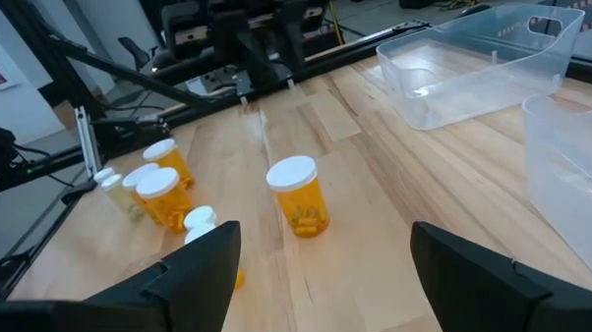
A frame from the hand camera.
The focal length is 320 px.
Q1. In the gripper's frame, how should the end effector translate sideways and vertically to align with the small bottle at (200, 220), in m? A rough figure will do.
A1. In the gripper's frame, pointing the fingers straight at the small bottle at (200, 220) calls for a shift of 0.09m to the left and 0.07m down.

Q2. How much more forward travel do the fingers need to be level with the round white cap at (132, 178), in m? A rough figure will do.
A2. That'd be 0.25m.

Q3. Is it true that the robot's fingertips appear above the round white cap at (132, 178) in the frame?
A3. Nope.

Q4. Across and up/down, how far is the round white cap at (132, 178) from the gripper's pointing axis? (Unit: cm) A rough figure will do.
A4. Move the gripper 21cm to the left and 7cm down.

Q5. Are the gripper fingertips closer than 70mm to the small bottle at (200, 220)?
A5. nope

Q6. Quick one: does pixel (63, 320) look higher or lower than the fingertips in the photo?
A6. Pixel (63, 320) is lower in the photo.

